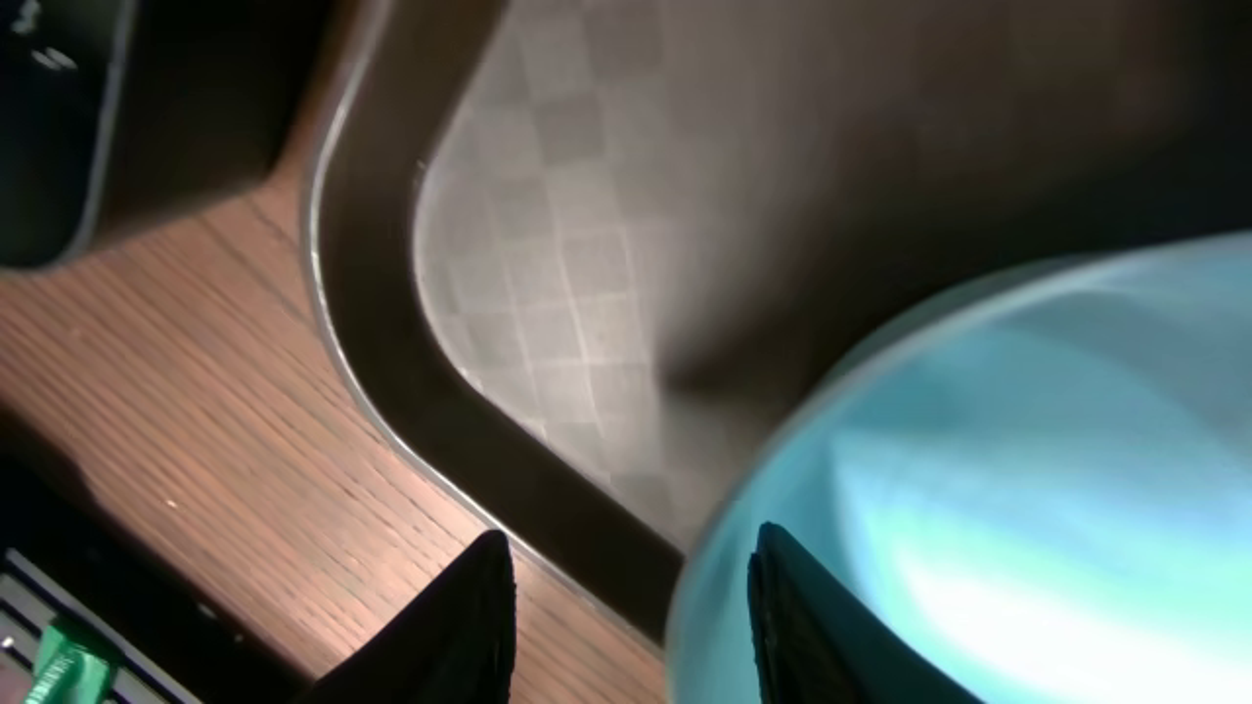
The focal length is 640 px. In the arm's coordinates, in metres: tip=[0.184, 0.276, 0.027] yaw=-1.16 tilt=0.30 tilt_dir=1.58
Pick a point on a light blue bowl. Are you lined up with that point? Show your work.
Light blue bowl: pixel (1006, 472)
Spot straight below the gripper: (671, 464)
Gap right in the image ≈ 0.059 m
Gap up in the image ≈ 0.012 m
Image right, in the arm's axes = (cos(yaw), sin(yaw)) = (cos(-1.16), sin(-1.16)) = (0.399, -0.917)
Image up, in the arm's axes = (-sin(yaw), cos(yaw)) = (0.917, 0.399)
Move = gap right * image right + gap up * image up = 0.059 * (0.399, -0.917) + 0.012 * (0.917, 0.399) = (0.035, -0.049) m
New position = tip + move = (0.184, 0.276) + (0.035, -0.049) = (0.219, 0.227) m
Length of the move = sqrt(0.035^2 + (-0.049)^2) = 0.060 m
Lined up (within 0.02 m)? 0.060 >= 0.02, so no
